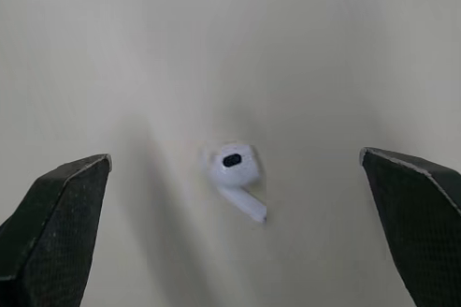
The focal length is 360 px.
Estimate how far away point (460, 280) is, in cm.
6.4
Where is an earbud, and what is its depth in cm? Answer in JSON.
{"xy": [232, 168], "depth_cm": 13.0}
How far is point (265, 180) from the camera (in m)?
0.13
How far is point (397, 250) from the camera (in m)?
0.08
